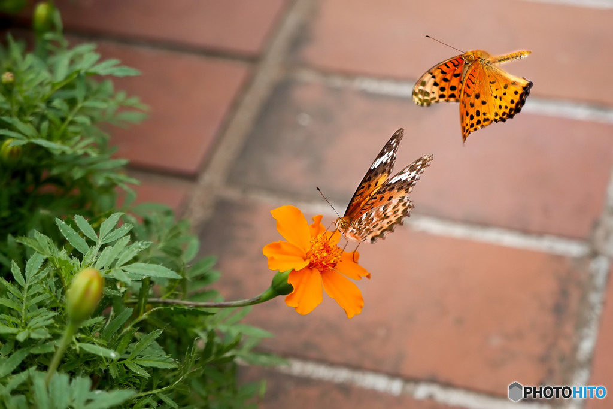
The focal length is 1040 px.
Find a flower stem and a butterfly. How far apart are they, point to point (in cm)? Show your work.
Flower stem: at (215, 305), depth ≈ 39.4 cm
Butterfly: at (475, 87), depth ≈ 38.7 cm
Difference in the image plane ≈ 12.7 cm
Depth difference = 39.4 - 38.7 = 0.7 cm
Straight-line distance = √(difference in the image plane² + depth difference²) = √(12.7² + 0.7²) = 12.7 cm
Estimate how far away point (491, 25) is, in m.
0.73
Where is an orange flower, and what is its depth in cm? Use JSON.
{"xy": [313, 262], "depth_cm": 39.2}
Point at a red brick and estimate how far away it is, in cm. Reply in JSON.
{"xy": [417, 305], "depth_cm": 57.4}
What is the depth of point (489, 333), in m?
0.56
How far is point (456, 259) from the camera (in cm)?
59.2
